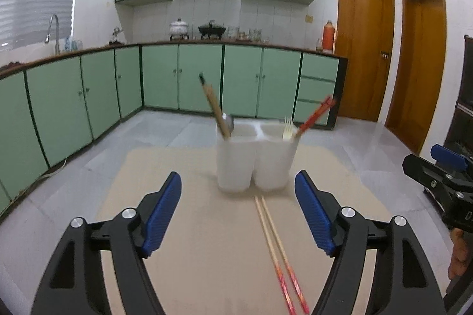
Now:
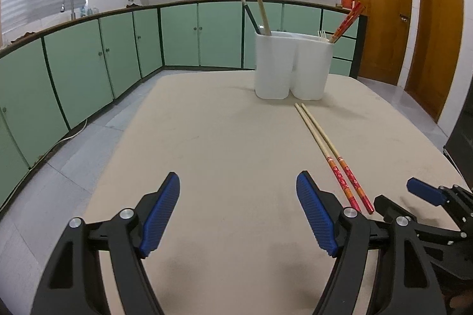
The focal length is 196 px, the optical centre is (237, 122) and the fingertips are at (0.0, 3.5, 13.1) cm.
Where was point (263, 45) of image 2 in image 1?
[225, 149]
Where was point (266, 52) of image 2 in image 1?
[227, 155]
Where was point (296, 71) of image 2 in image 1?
[257, 167]
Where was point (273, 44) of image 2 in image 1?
[234, 149]
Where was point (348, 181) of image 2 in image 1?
[291, 287]
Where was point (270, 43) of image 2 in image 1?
[231, 148]
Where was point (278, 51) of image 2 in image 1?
[239, 155]
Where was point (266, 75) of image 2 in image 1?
[228, 173]
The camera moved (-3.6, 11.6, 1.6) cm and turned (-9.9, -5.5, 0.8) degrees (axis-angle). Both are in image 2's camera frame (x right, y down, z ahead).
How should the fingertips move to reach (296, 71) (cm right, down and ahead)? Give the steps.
Match in image 1: (257, 167)
Lens distortion: too large to triangulate
Estimated depth: about 34.1 cm
Right of the camera: about 10.8 cm
Down from the camera: about -9.4 cm
From the fingertips = (right, down, depth) - fingertips = (10.8, -9.4, 34.1) - (0.0, 3.5, 13.1) = (10.8, -12.9, 21.0) cm
If I closed now, would that point be between the fingertips? no
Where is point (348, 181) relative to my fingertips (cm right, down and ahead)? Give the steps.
Match in image 1: (291, 287)
Lens distortion: too large to triangulate
Estimated depth: about 19.8 cm
Right of the camera: about 13.2 cm
Down from the camera: about 7.1 cm
From the fingertips = (right, down, depth) - fingertips = (13.2, 7.1, 19.8) - (0.0, 3.5, 13.1) = (13.2, 3.6, 6.7) cm
If I closed now, would that point be between the fingertips? no
